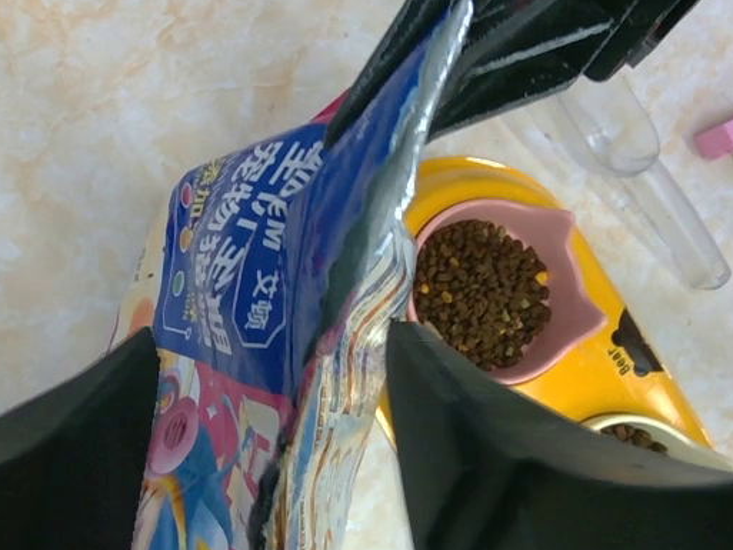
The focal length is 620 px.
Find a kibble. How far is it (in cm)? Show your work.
Position in the image: (482, 275)
Opposite edges: (424, 247), (540, 333)
Apparent span = sqrt((540 - 424)^2 + (333 - 247)^2) = 144 px
Real span: about 10.4 cm
Depth = focal length * real span / apparent span = 620 * 10.4 / 144 = 44.8 cm
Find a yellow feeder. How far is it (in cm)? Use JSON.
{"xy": [609, 379], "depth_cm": 42.3}
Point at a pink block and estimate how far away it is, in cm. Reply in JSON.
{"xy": [722, 142], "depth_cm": 48.7}
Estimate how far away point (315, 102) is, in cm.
47.8
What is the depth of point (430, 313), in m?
0.432
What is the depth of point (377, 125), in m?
0.142
